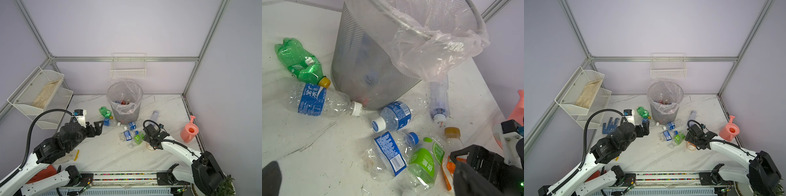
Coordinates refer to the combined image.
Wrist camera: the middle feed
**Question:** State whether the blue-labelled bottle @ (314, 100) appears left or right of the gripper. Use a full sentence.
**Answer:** In this image, the blue-labelled bottle @ (314, 100) sits on the gripper's left.

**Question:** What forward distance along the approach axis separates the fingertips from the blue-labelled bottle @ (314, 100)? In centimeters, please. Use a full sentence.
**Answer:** The forward distance from the fingertips along the approach axis to the blue-labelled bottle @ (314, 100) is 23.7 cm.

